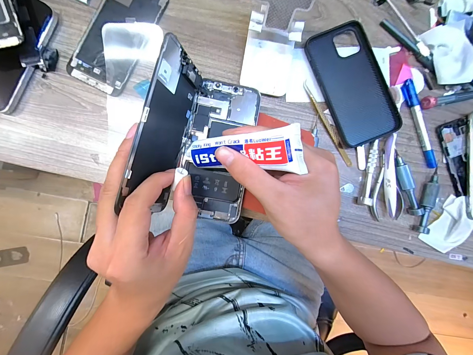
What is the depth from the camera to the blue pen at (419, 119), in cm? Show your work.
Edge pixels: (405, 80), (435, 168)
Real size across the line of sight: about 13.4 cm
Size in pixels = sqrt((435 - 405)^2 + (168 - 80)^2) = 93 px
Focal length: about 210 px
Depth = focal length * real size / size in pixels = 210 * 13.4 / 93 = 30.3 cm
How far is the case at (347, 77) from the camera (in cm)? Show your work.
Edge pixels: (331, 28), (376, 139)
Real size across the line of sight: about 16.7 cm
Size in pixels = sqrt((376 - 331)^2 + (139 - 28)^2) = 120 px
Depth = focal length * real size / size in pixels = 210 * 16.7 / 120 = 29.2 cm
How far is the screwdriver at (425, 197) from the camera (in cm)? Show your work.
Edge pixels: (437, 167), (420, 233)
Real size across the line of sight: about 9.8 cm
Size in pixels = sqrt((437 - 420)^2 + (233 - 167)^2) = 68 px
Depth = focal length * real size / size in pixels = 210 * 9.8 / 68 = 30.3 cm
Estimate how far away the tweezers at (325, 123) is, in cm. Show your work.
Edge pixels: (304, 81), (351, 166)
Real size across the line of sight: about 13.8 cm
Size in pixels = sqrt((351 - 304)^2 + (166 - 81)^2) = 97 px
Depth = focal length * real size / size in pixels = 210 * 13.8 / 97 = 29.9 cm
